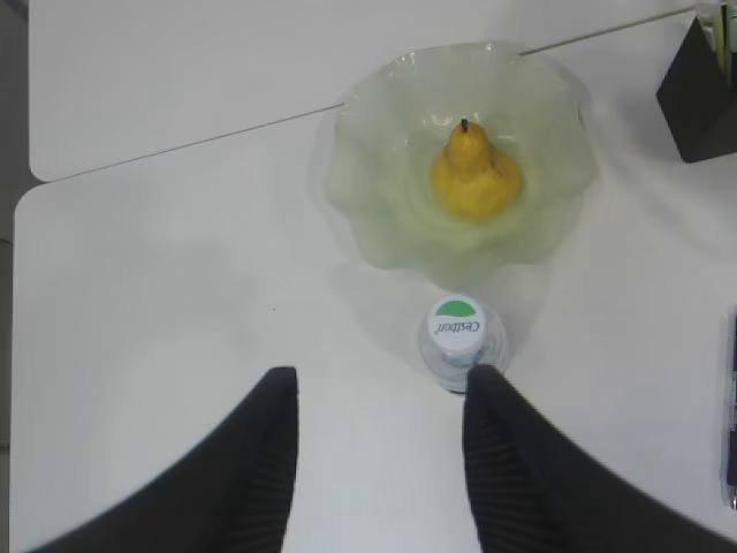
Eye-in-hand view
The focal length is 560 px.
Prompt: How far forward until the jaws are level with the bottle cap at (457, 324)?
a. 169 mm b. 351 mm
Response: a.

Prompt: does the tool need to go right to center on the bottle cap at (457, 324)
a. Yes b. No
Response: a.

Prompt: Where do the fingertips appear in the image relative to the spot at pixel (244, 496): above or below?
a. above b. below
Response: a.

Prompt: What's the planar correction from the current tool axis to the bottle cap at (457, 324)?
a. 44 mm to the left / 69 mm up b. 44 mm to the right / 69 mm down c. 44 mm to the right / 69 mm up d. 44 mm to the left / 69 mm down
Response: b.

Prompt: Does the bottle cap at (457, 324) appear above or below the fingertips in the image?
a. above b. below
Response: a.

